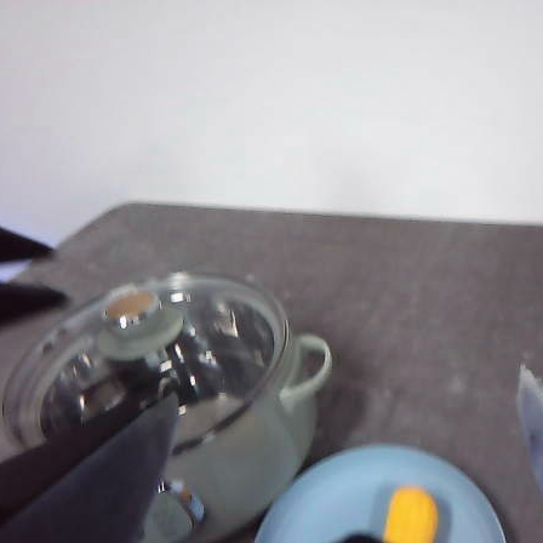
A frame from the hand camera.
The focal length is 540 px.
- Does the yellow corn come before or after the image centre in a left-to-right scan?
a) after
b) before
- a)
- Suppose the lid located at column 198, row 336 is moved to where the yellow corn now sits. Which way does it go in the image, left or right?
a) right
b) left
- a)
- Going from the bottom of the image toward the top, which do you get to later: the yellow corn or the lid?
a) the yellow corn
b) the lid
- b)
